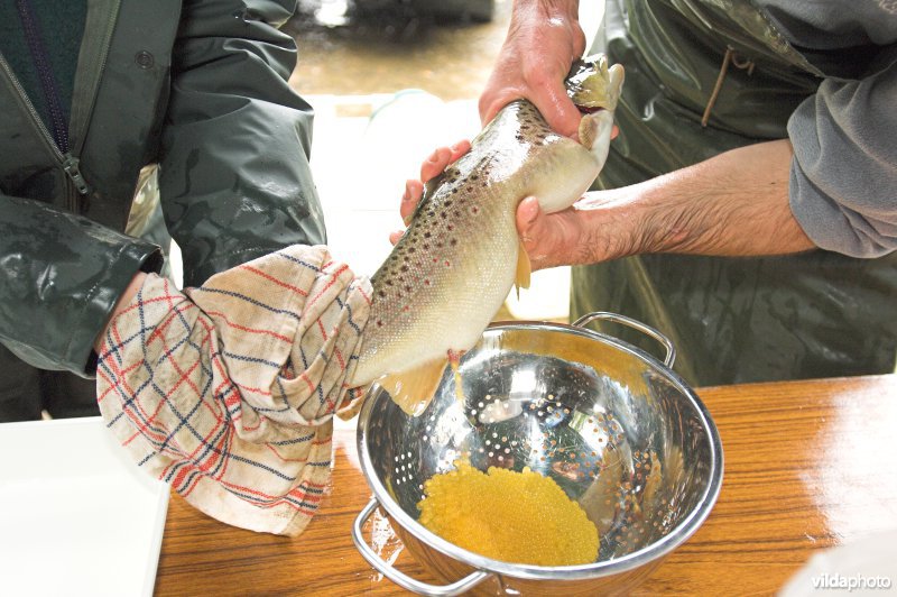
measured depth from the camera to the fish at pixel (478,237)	103.9cm
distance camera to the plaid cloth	96.1cm
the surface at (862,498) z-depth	104.5cm
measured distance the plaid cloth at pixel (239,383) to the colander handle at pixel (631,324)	33.7cm
